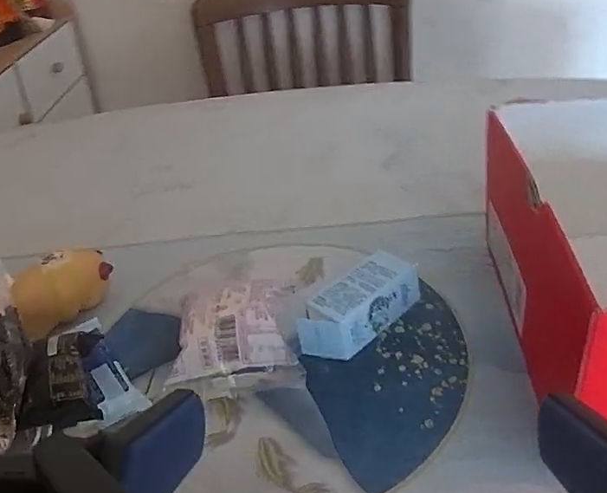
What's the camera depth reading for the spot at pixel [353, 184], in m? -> 0.566m
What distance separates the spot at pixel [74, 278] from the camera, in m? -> 0.442m
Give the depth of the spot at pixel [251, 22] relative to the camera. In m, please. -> 1.332m
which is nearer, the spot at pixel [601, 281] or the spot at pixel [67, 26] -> The spot at pixel [601, 281]
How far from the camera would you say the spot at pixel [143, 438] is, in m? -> 0.104m
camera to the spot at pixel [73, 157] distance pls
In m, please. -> 0.708m
